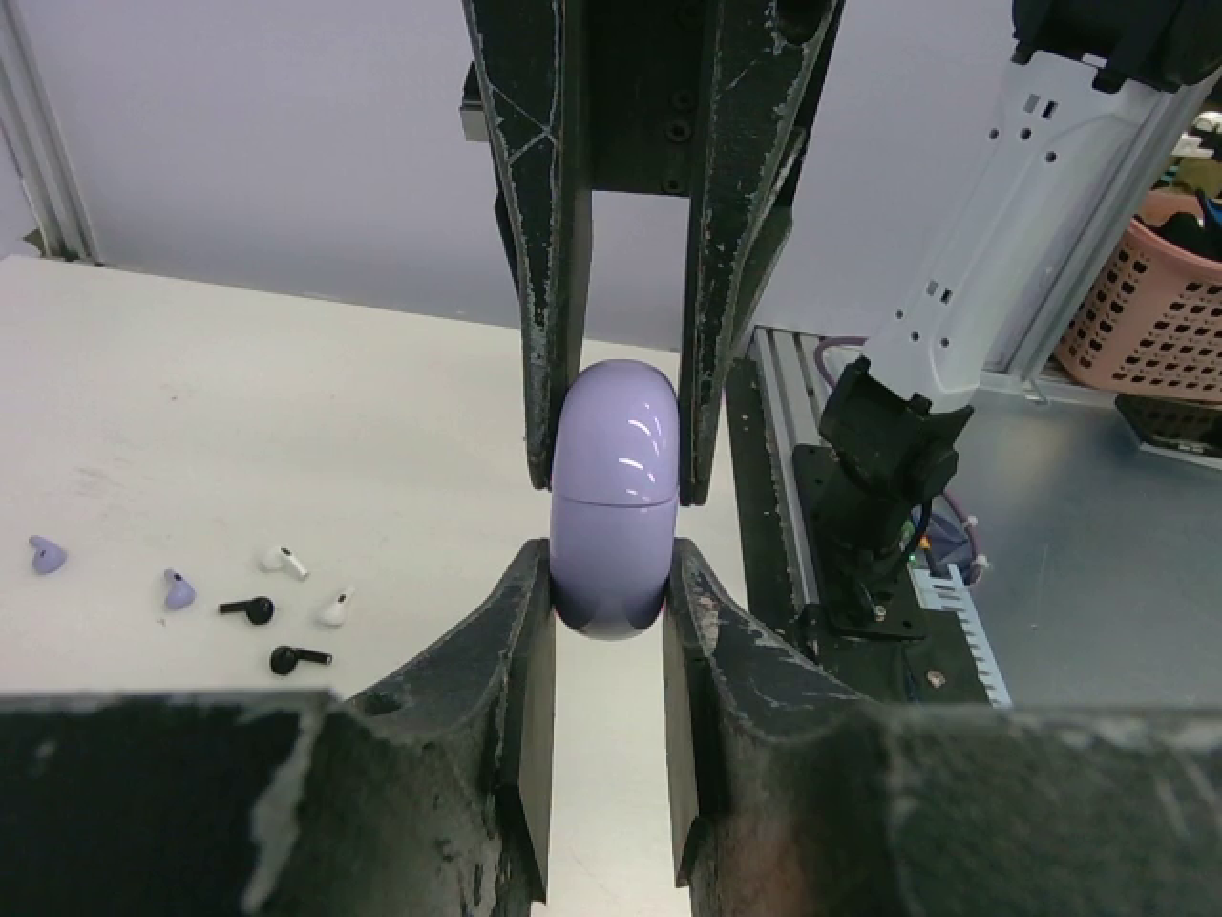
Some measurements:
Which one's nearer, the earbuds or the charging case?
the charging case
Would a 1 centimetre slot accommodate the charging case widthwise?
no
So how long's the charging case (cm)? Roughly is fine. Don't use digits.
five centimetres
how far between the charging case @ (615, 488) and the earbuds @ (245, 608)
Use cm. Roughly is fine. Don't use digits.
forty-one centimetres
